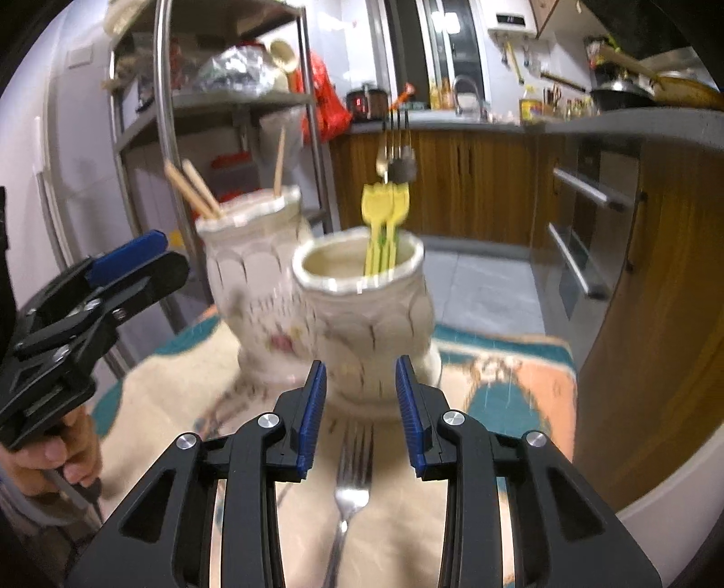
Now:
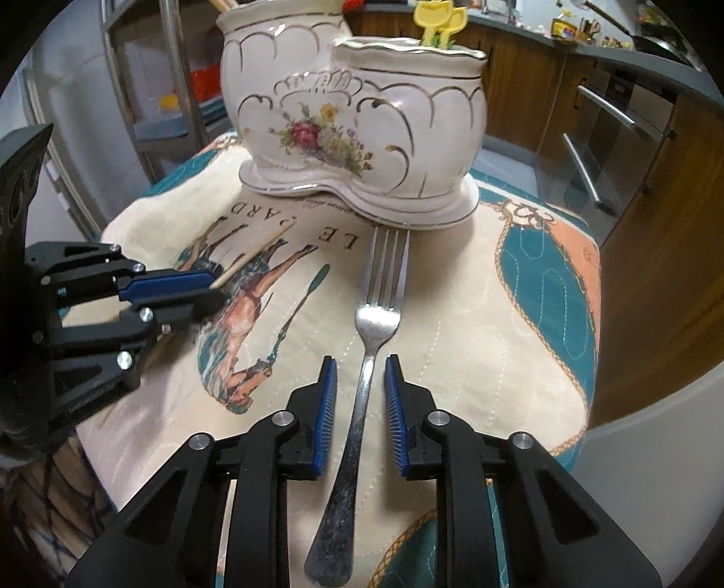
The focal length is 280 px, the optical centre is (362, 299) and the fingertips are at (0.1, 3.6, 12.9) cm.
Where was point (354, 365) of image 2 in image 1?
[332, 526]
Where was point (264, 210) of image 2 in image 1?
[261, 392]
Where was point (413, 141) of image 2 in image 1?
[361, 362]
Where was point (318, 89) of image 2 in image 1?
[285, 311]
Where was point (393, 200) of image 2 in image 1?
[361, 397]
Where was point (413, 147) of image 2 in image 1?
[363, 367]
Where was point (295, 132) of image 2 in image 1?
[274, 340]
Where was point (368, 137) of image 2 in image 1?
[327, 357]
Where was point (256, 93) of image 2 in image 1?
[238, 308]
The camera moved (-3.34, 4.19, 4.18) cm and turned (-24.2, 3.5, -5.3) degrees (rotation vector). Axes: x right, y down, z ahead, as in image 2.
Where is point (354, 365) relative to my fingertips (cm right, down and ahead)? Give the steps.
Same point in image 1: (332, 526)
Lens distortion: too large to triangulate
Depth ≈ 12.9 cm
Right of the camera = (x - centre x) · depth / focal length = (354 - 362) · 12.9 / 280 = -0.4 cm
Down from the camera = (y - centre y) · depth / focal length = (365 - 299) · 12.9 / 280 = 3.0 cm
From the fingertips = (right, down, depth) - fingertips = (-0.4, 3.0, 12.9) - (0.1, 3.6, 12.9) = (-0.5, -0.6, 0.0) cm
Would closing now pinch that exact spot? yes
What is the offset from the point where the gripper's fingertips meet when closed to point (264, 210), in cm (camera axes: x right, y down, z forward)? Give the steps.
Same point in image 1: (261, 392)
Lens distortion: too large to triangulate
Depth ≈ 19.3 cm
Right of the camera ≈ -7.3 cm
Down from the camera ≈ -6.7 cm
From the fingertips = (right, down, depth) - fingertips = (-7.3, -6.7, 19.3) - (0.1, 3.6, 12.9) = (-7.4, -10.3, 6.4) cm
Would closing now pinch that exact spot? no
